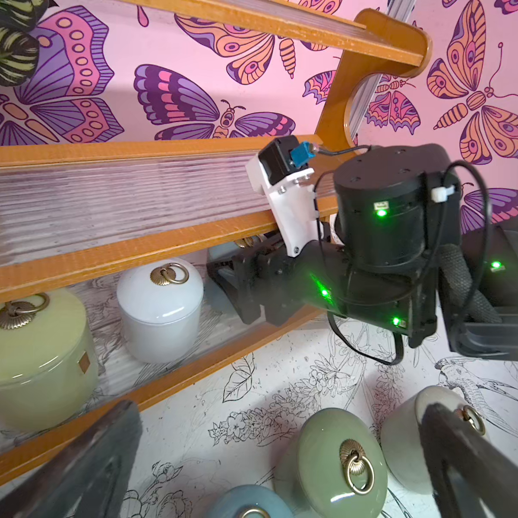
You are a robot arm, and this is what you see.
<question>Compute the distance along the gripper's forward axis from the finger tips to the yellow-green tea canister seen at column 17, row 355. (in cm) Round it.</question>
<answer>Estimated 8cm.</answer>
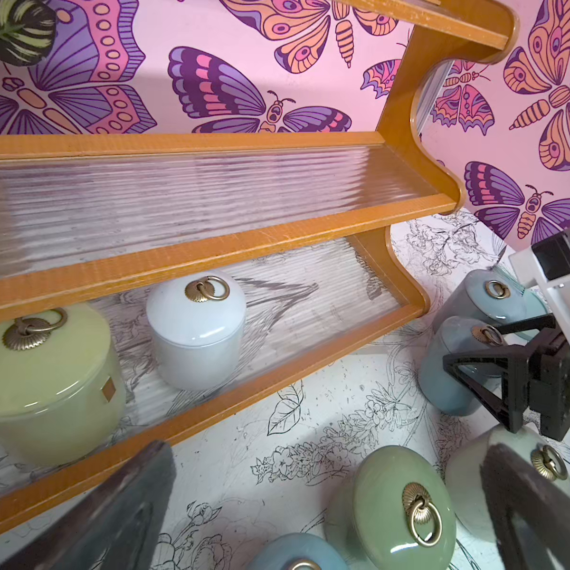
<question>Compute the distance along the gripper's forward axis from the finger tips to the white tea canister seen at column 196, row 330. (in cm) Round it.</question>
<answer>Estimated 13cm.</answer>
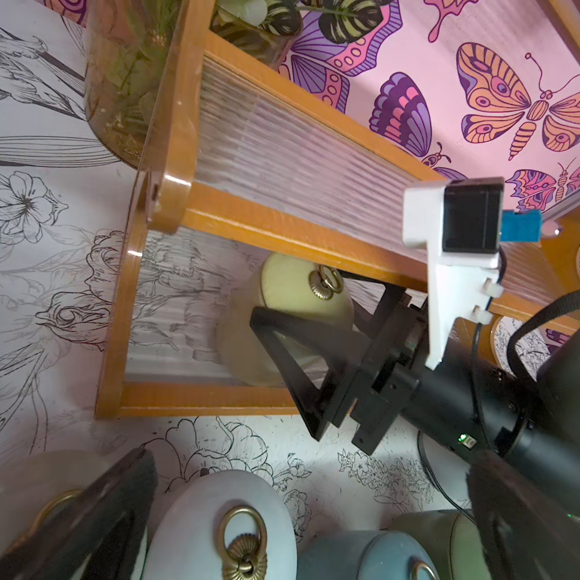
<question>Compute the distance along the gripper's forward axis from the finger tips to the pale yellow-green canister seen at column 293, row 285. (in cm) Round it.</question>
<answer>Estimated 13cm.</answer>
